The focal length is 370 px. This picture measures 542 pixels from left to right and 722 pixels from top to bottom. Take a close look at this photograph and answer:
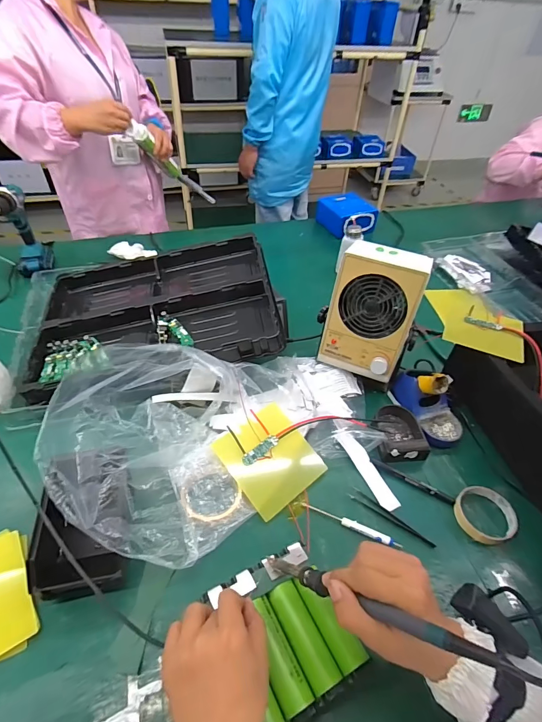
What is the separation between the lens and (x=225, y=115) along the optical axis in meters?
2.167

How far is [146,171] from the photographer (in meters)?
1.153

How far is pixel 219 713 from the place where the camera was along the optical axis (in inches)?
10.83

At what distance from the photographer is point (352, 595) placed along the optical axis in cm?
31.3

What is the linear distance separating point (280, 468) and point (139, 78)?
4.121 feet

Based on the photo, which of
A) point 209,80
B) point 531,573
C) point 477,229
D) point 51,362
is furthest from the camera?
point 209,80

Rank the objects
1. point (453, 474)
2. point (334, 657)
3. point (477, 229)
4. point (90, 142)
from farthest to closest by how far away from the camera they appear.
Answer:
1. point (477, 229)
2. point (90, 142)
3. point (453, 474)
4. point (334, 657)

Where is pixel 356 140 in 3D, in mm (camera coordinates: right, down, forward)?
(425, -1103, 1891)

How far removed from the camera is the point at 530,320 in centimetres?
91.2

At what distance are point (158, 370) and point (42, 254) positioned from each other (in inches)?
23.41

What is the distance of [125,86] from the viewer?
1059 millimetres

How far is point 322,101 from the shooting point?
4.736 ft

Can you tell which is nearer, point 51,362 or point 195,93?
point 51,362

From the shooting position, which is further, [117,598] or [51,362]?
[51,362]

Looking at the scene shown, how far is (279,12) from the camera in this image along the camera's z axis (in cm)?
118.2

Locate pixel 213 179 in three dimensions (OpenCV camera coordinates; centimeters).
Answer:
(-38.5, -119.1, 246.1)

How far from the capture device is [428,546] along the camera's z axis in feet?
1.676

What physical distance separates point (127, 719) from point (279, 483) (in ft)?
1.009

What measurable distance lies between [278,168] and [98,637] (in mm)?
1582

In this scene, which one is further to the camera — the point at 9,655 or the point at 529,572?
the point at 529,572

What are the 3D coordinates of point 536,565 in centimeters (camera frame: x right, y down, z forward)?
(36.8, 28.4, 50.6)

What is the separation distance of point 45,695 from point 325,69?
1790 millimetres

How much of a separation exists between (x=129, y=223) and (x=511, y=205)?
1387 millimetres
